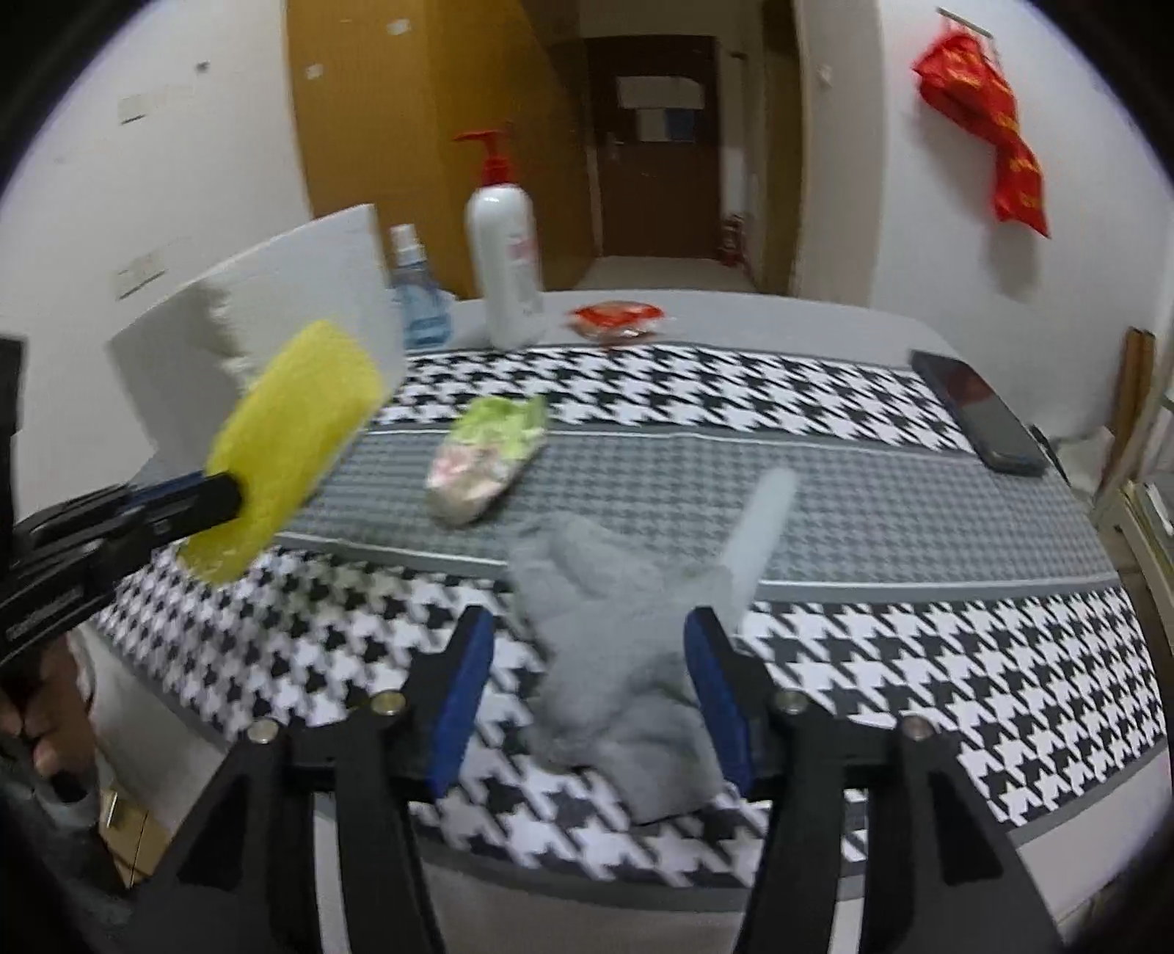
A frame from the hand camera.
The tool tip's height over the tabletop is 4.5 cm.
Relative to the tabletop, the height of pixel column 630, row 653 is 2.4 cm.
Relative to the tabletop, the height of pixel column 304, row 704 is 0.0 cm.
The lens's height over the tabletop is 16.0 cm.
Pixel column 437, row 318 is 2.4 cm above the tabletop.
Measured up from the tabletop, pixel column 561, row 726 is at 1.7 cm.
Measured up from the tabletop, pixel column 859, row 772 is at 7.8 cm.
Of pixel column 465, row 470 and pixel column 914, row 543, pixel column 914, row 543 is lower.
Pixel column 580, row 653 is 2.3 cm above the tabletop.
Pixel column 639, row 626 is 2.4 cm above the tabletop.
